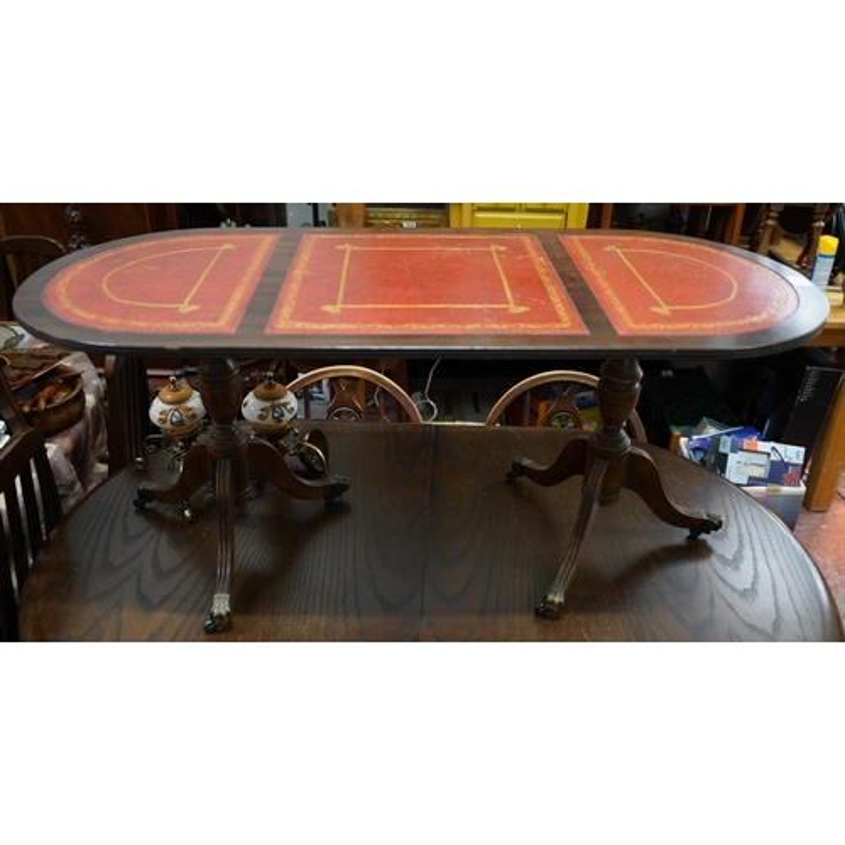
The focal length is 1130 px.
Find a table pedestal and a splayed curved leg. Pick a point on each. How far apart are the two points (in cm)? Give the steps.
Table pedestal: pixel (230, 474), depth: about 179.4 cm
Splayed curved leg: pixel (575, 539), depth: about 177.3 cm
Gap in the image plane: about 55.3 cm
Depth gap = 179.4 - 177.3 = 2.1 cm
Total distance = sqrt(gap in the image plane^2 + depth gap^2) = sqrt(55.3^2 + 2.1^2) = 55.3 cm
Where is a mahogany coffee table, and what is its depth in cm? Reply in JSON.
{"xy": [419, 323], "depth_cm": 159.9}
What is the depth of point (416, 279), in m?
1.74
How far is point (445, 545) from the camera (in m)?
1.83
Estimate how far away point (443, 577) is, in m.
1.76
